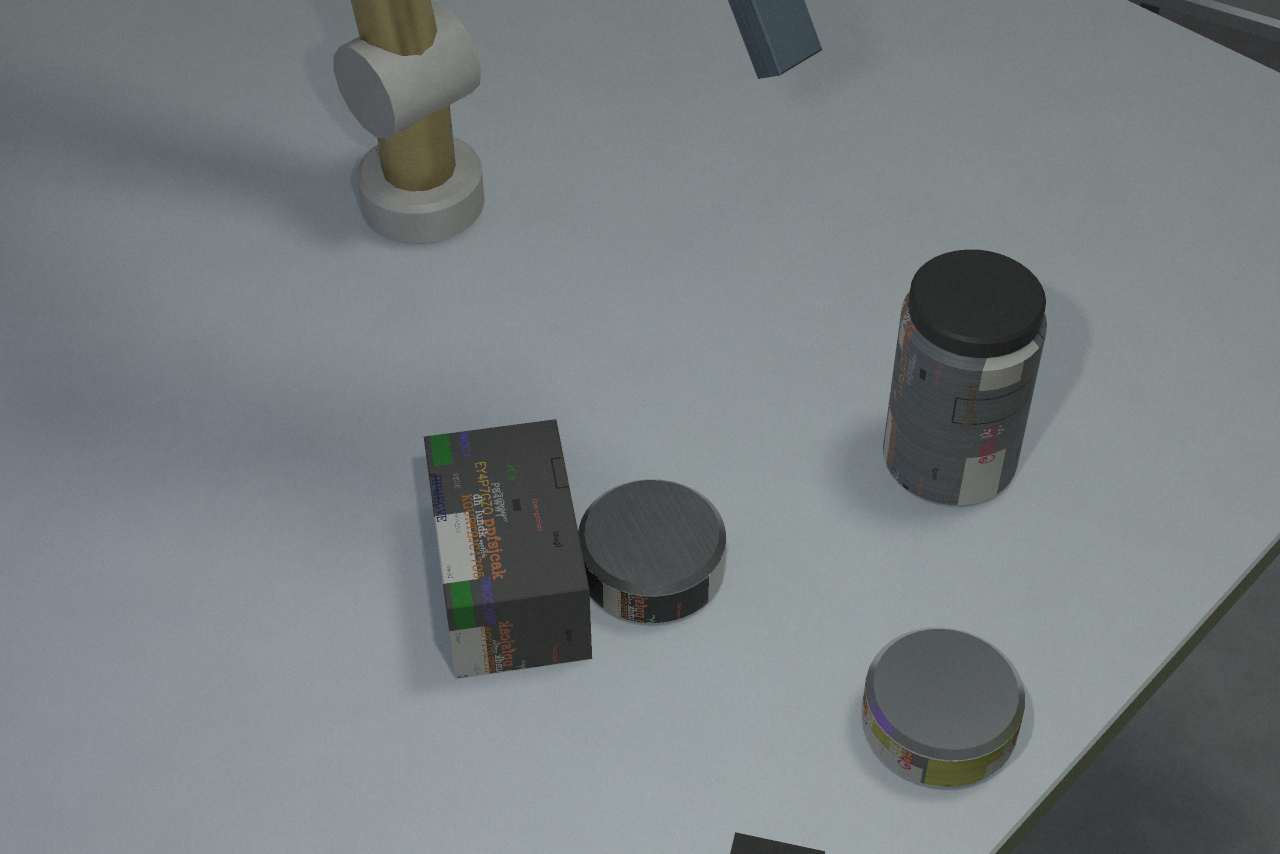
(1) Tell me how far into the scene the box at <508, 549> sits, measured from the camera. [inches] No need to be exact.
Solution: 41 inches
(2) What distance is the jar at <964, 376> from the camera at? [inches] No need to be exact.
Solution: 42 inches
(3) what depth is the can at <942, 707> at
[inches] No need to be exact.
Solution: 40 inches
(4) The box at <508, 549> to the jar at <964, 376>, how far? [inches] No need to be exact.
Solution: 11 inches
